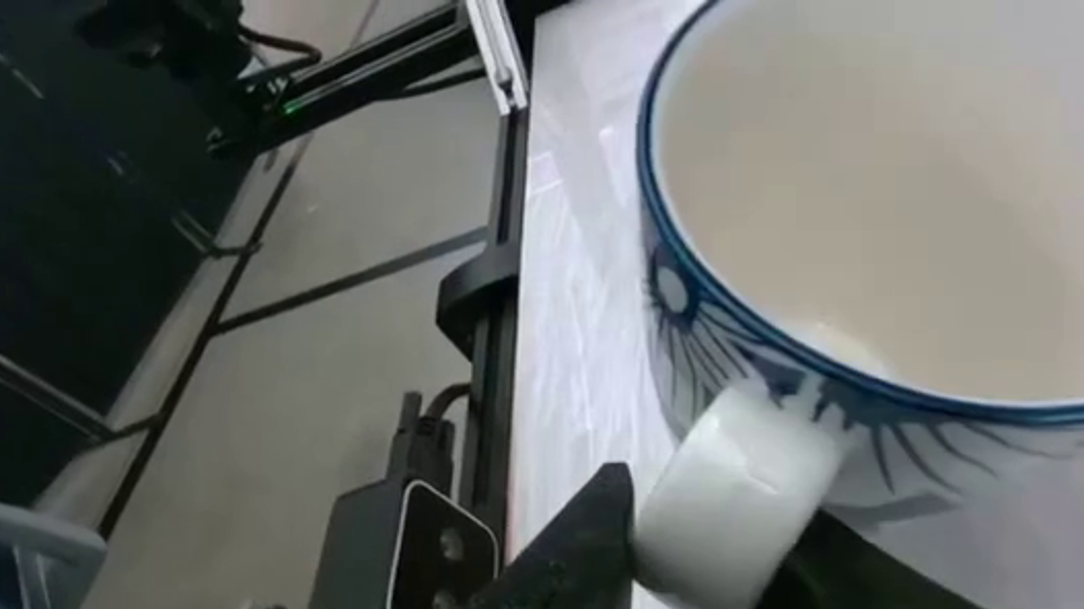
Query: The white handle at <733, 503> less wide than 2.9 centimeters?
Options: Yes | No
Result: Yes
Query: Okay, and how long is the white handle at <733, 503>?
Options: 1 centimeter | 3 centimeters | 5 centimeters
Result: 3 centimeters
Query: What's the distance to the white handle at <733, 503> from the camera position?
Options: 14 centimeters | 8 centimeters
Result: 8 centimeters
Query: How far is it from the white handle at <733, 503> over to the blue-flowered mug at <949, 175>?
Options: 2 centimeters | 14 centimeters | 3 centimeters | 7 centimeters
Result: 7 centimeters
